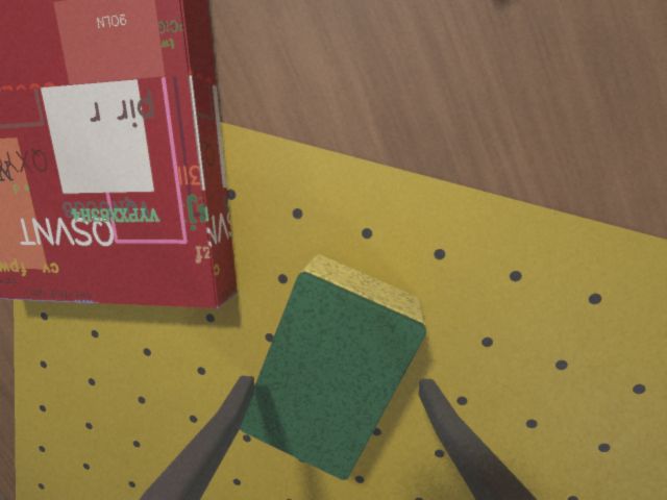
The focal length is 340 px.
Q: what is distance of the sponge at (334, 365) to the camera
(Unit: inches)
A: 6.5 in
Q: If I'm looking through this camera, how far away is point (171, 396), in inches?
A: 9.4 in
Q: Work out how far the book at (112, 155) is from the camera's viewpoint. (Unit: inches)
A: 6.9 in
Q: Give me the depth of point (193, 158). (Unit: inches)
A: 6.6 in
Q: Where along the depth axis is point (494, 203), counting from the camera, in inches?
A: 6.8 in
